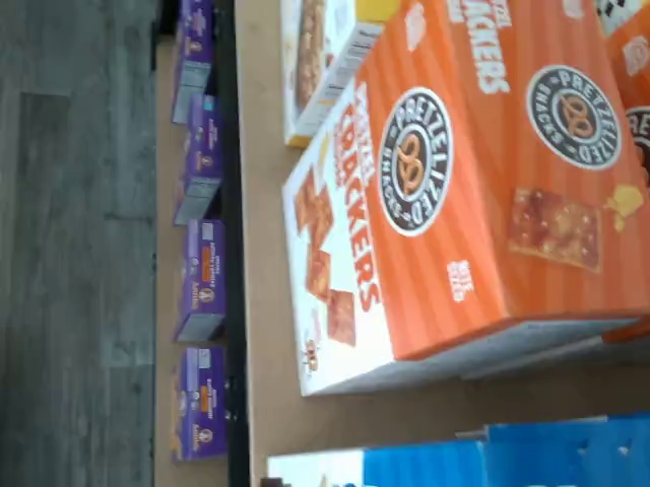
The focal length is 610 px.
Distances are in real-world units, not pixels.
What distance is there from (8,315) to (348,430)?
0.812 m

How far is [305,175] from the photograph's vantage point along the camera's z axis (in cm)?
36.3

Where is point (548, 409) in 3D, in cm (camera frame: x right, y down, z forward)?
(14.5, 10.4, 41.4)

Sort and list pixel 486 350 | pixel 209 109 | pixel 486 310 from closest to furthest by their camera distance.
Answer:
pixel 486 310
pixel 486 350
pixel 209 109

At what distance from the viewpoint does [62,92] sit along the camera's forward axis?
3.767 feet

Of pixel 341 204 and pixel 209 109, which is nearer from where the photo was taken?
pixel 341 204

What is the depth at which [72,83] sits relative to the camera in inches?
45.71

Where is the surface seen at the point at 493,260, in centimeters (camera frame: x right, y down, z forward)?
(4.9, 0.2, 19.0)

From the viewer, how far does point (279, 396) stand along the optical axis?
0.365 metres

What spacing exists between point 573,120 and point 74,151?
1.067m

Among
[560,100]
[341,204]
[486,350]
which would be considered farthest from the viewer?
[341,204]

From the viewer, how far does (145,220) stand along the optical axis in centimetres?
111.9

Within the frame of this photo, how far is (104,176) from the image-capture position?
1121 mm

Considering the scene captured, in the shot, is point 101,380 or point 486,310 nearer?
point 486,310

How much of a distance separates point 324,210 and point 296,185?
59 mm

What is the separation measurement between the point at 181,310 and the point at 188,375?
121 mm

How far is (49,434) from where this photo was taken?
37.42 inches

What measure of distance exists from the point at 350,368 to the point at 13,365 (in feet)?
2.787

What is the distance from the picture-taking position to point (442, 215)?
0.708 feet

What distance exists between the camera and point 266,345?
0.373m

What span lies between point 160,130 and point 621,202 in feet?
3.373

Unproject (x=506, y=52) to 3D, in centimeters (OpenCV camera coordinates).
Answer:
(6.1, -7.1, 21.7)

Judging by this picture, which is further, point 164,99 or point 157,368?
point 164,99
